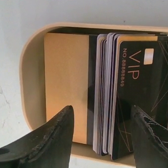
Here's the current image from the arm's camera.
From the lens, the surface at (151, 61) is about one hundred forty-four millimetres away.
In the comparison between the surface at (45, 8) and the black VIP card at (142, 74), the closer to the camera is the black VIP card at (142, 74).
As the crow flies, the tan oval tray at (28, 64) to the black VIP card at (142, 74) is eighty-six millimetres.
The range from the camera to the tan oval tray at (28, 64) is one hundred sixty-six millimetres.
